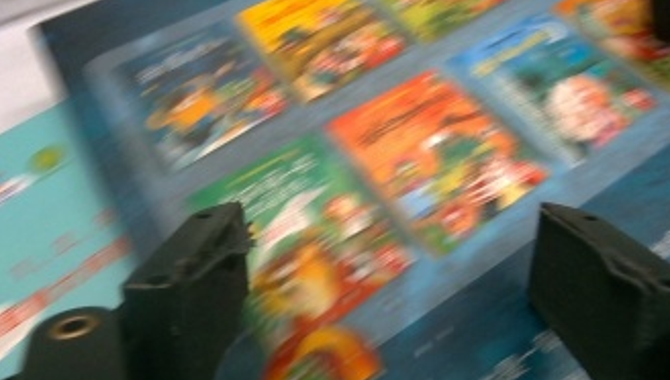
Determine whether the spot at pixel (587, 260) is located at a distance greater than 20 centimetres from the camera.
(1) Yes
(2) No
2
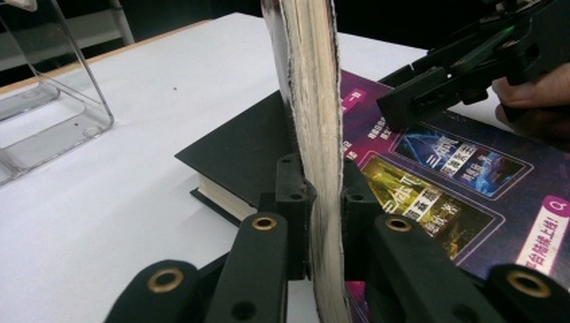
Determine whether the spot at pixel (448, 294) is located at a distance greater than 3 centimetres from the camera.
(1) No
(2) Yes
2
